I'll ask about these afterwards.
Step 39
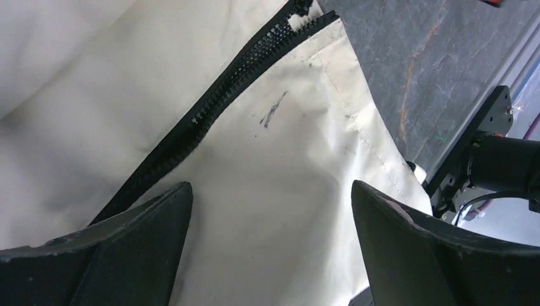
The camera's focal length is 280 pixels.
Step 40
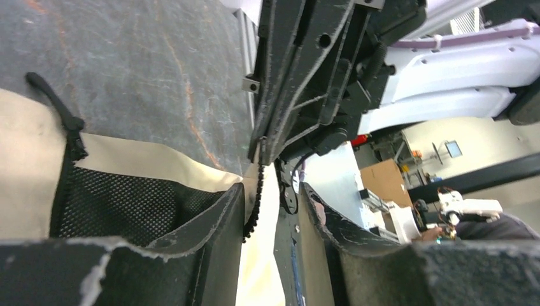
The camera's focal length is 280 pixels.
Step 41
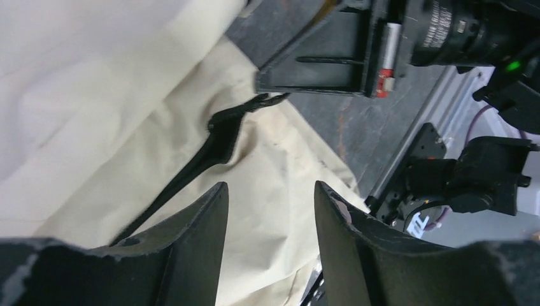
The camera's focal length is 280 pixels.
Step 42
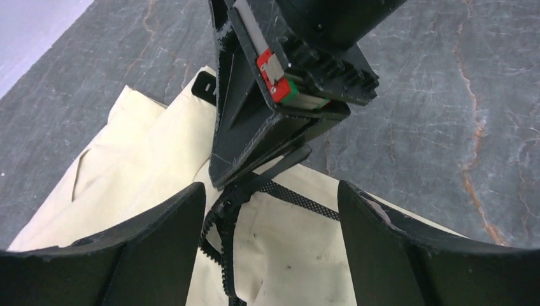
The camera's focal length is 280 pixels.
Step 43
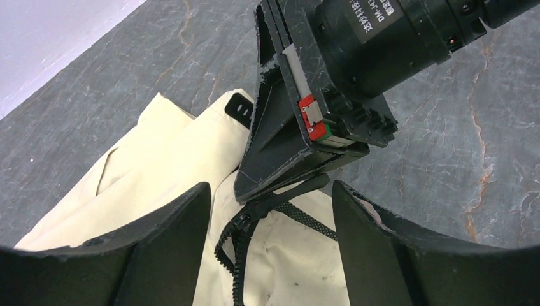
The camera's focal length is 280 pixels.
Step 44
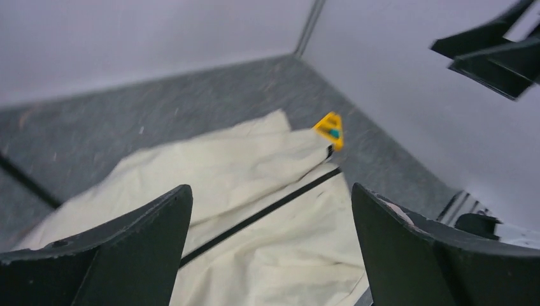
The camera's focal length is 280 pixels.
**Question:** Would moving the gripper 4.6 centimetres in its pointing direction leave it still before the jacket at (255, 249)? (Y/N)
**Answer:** Y.

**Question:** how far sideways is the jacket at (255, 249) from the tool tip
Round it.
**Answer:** Left 3 centimetres.

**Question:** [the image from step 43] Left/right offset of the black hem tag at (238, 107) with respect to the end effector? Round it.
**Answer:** Left 3 centimetres.

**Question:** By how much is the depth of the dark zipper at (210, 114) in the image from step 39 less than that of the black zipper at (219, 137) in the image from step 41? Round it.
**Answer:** 10 centimetres.

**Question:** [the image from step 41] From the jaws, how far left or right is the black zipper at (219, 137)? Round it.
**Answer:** Left 5 centimetres.

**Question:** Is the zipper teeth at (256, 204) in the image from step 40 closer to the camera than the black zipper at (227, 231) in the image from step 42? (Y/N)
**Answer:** Y.

